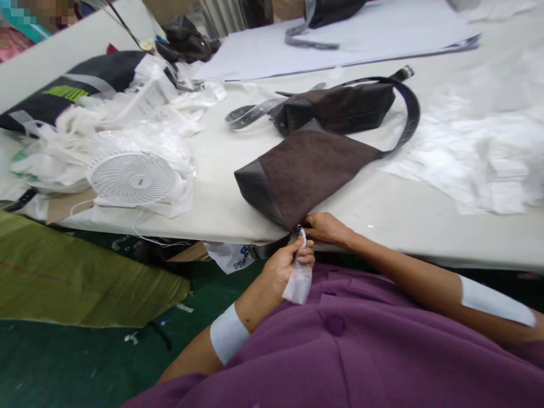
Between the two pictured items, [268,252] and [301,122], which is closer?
[268,252]

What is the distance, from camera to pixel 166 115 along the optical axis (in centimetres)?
75.5

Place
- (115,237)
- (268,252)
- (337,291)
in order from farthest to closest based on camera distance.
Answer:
(115,237) > (268,252) > (337,291)

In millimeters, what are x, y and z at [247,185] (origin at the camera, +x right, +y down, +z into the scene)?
(-50, -48, 356)

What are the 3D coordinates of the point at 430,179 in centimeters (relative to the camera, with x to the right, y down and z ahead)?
(35.7, -7.3, 41.2)

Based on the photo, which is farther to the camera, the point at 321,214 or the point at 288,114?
the point at 288,114

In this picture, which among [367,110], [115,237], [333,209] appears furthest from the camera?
[115,237]

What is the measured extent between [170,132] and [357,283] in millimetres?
696

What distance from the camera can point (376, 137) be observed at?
0.496 m

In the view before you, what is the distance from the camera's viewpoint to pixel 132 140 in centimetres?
49.4

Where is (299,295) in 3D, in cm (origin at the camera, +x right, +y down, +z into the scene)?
(4.0, 17.6, 25.6)

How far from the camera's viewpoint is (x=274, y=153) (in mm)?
370

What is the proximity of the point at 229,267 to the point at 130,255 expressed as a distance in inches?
42.89

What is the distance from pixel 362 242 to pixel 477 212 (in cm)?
28.9

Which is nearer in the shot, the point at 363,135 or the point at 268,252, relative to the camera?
the point at 268,252

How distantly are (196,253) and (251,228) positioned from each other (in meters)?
0.768

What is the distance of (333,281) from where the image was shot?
0.280 m

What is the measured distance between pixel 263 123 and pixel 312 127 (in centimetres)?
30.8

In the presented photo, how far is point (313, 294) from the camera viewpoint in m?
0.265

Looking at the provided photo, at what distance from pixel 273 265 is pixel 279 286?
0.137 feet

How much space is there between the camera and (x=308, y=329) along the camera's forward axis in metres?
0.184

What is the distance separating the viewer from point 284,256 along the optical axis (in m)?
0.308

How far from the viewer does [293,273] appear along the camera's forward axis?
281 millimetres
